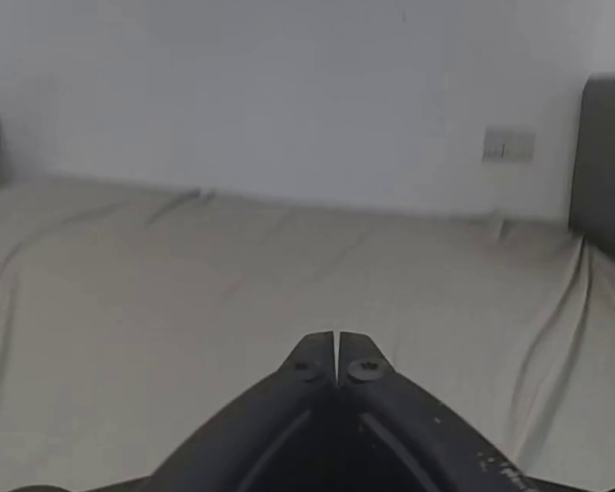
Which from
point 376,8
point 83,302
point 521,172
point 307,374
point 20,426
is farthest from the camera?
point 521,172

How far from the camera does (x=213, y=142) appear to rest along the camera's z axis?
144.1 cm

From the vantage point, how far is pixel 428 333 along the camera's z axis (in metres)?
0.76

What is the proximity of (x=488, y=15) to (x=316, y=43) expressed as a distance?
570 millimetres

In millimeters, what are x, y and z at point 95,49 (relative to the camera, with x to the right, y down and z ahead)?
(-794, -672, 1377)

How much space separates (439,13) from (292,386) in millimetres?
1392

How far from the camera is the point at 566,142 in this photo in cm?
128.1

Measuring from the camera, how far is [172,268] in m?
0.96

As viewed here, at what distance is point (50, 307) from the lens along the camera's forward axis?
74.2 cm

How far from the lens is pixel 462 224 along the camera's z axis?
1.32 meters

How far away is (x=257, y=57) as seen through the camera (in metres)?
1.32

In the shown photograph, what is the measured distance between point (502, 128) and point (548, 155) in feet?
0.63

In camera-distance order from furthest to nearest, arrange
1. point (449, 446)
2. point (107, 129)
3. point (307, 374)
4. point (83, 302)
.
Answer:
point (107, 129)
point (83, 302)
point (307, 374)
point (449, 446)

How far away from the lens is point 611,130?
1.01 meters

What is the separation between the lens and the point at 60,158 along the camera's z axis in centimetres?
155.1

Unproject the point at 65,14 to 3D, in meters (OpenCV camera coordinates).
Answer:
(-0.946, -0.815, 1.342)

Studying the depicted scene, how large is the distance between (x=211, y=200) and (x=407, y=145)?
664 mm

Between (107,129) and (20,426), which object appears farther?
(107,129)

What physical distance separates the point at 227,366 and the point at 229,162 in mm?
935

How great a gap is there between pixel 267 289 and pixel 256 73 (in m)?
0.78

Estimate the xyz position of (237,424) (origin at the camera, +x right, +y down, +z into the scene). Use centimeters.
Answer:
(-1.3, 3.3, 7.8)

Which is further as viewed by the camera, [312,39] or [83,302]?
[312,39]
